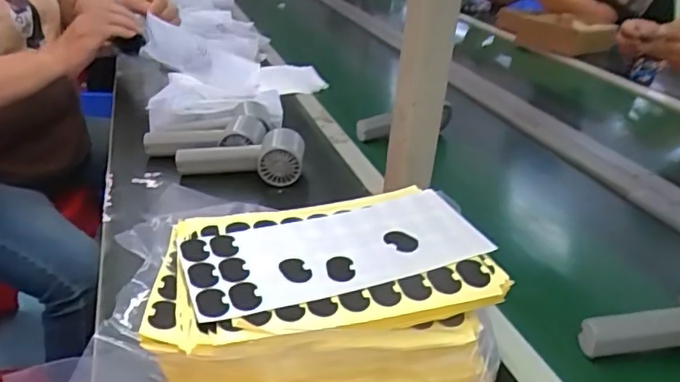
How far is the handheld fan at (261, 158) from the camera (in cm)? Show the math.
Endpoints: (177, 150), (302, 166)
Actual size ≈ 16.0 cm
Apparent size = √((302 − 177)² + (166 − 150)²) = 126 px
Focal length ≈ 570 px
Distance = focal length × actual size / apparent size = 570 × 16.0 / 126 = 72.4 cm
